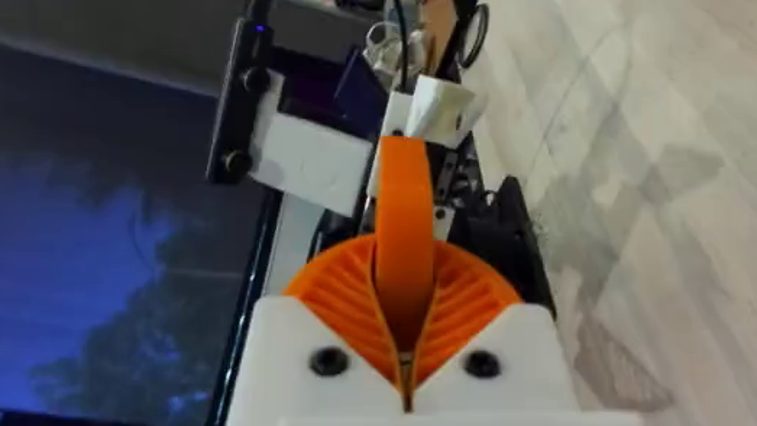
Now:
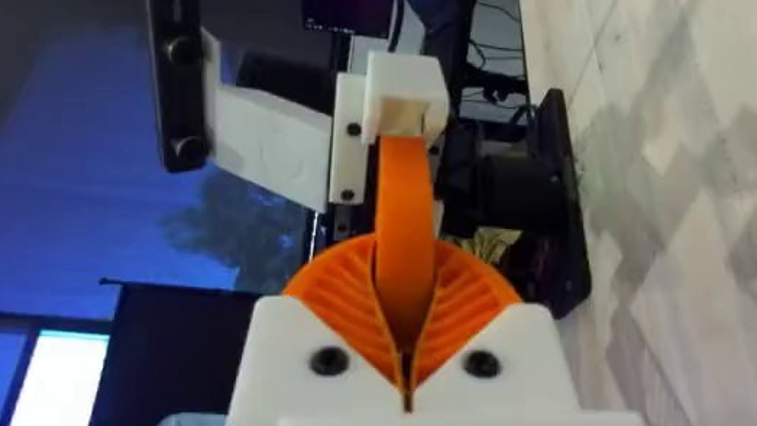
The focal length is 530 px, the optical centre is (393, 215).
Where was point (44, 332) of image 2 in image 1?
out of view
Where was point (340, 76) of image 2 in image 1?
[392, 95]
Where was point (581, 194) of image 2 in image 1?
[540, 247]
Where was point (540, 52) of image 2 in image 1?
[493, 157]
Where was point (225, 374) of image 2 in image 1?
out of view
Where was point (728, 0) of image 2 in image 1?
[646, 85]
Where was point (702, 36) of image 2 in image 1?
[630, 111]
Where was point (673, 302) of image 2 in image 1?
[631, 293]
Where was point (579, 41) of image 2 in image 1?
[530, 139]
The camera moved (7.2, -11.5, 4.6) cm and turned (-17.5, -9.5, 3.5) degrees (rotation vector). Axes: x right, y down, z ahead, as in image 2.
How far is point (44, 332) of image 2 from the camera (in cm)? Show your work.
Same point in image 1: out of view, so can't triangulate
Estimated depth ≈ 227.5 cm
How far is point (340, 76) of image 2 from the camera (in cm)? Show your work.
Same point in image 1: (392, 95)
Lens distortion: small
With the camera's turn undone = (392, 95) rotated by (17.5, 9.5, -3.5) degrees = (473, -100)
Shift in y = -100 - 76 = -176 px
Pixels from centre = -100 - 215 = -315 px
Depth = (focal length × move down - pixels from centre × move ahead) / shift = (530 × (-11.5) - (-315) × 4.6) / (-176) = (-6095 - (-1449)) / (-176) = -4646 / (-176) = 26.4 cm
